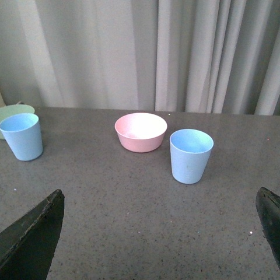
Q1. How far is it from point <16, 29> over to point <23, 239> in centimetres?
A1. 72.4 cm

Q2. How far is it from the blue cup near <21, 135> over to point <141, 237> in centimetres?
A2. 30.7 cm

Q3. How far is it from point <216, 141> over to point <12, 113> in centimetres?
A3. 55.1 cm

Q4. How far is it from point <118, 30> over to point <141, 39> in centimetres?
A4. 6.3 cm

